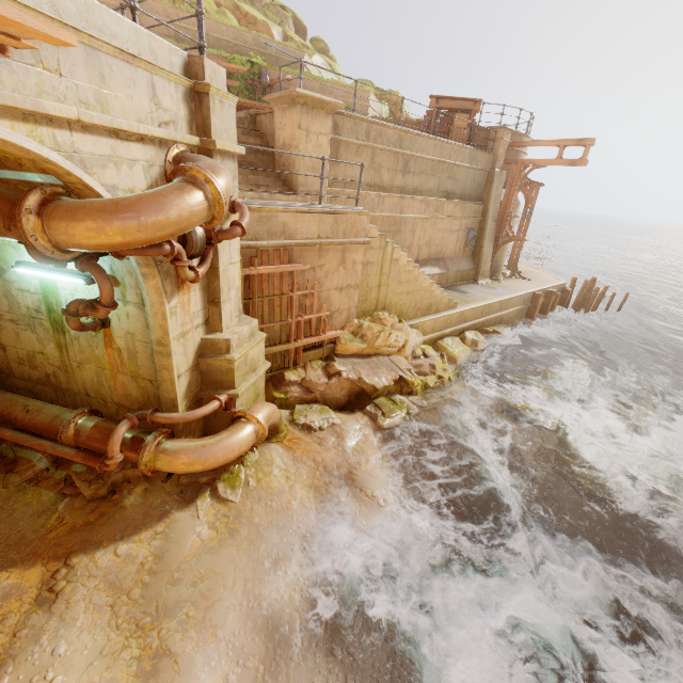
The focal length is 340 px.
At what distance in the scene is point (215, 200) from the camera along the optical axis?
4.02 metres

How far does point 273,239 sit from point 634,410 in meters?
13.0

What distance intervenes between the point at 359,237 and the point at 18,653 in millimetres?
8747

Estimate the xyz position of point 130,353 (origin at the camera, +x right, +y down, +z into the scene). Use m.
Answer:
(-3.37, 0.20, 5.46)

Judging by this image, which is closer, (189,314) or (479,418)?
(189,314)

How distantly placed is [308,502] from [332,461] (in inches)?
41.4

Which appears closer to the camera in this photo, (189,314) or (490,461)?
(189,314)

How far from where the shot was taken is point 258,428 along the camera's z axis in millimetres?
6055

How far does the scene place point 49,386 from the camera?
6301mm

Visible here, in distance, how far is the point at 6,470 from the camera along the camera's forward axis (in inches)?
225

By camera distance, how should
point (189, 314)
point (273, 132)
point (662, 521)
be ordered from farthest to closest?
1. point (273, 132)
2. point (662, 521)
3. point (189, 314)

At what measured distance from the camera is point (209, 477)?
19.9 ft

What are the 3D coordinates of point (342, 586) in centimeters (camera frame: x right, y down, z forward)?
(1, 385, 536)

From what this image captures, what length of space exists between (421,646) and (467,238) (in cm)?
1576

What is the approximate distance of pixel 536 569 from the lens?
20.4ft

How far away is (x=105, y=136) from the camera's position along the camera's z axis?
141 inches

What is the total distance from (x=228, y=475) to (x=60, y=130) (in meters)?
5.38

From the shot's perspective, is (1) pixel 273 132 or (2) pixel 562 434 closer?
(2) pixel 562 434

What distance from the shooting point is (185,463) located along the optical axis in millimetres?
5223

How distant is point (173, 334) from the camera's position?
516 centimetres

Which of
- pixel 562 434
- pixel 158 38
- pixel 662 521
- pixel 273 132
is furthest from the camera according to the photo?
pixel 273 132

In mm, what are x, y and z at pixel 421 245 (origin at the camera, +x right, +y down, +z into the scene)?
(3401, -4086, 14609)

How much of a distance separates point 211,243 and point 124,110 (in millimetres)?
1819
